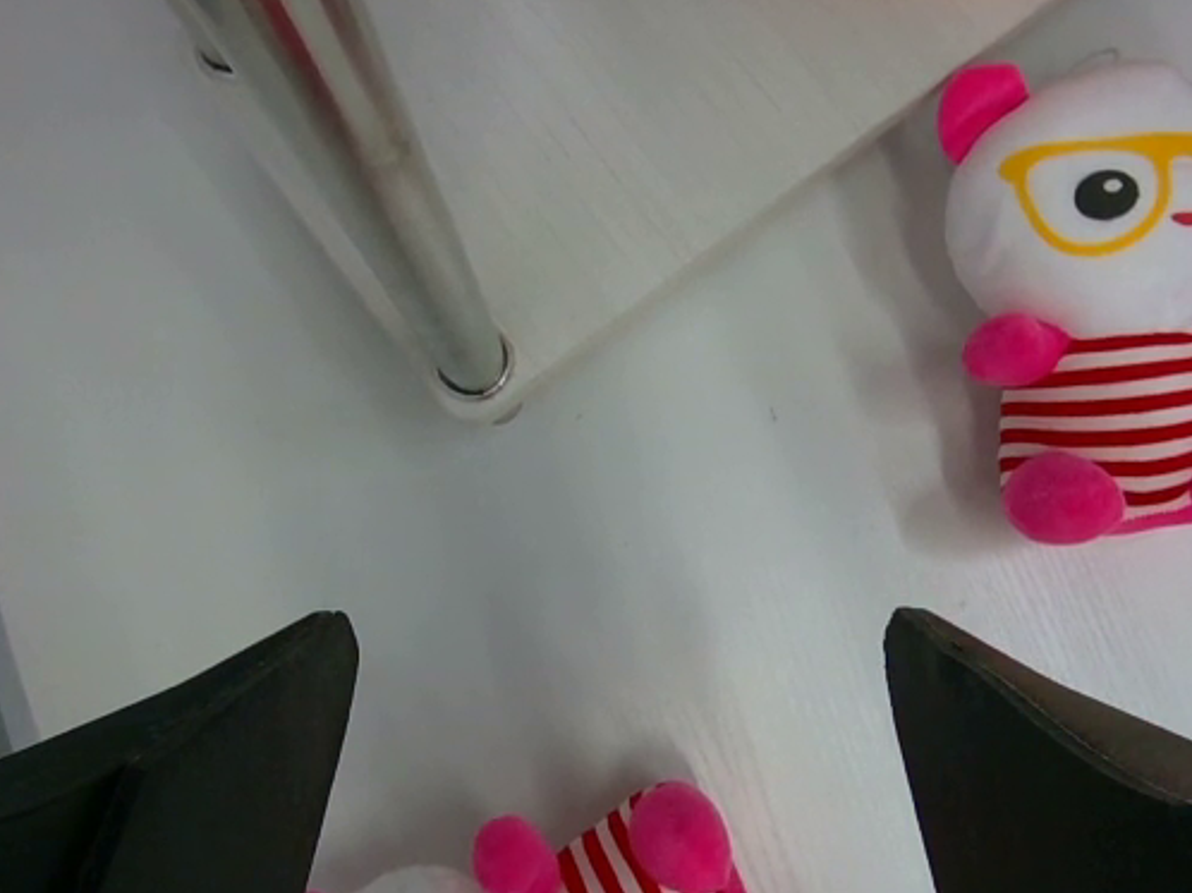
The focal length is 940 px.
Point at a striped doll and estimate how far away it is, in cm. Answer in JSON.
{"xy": [1102, 228], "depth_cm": 34.3}
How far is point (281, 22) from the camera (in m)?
0.129
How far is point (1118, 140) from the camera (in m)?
0.344
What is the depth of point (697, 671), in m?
0.405
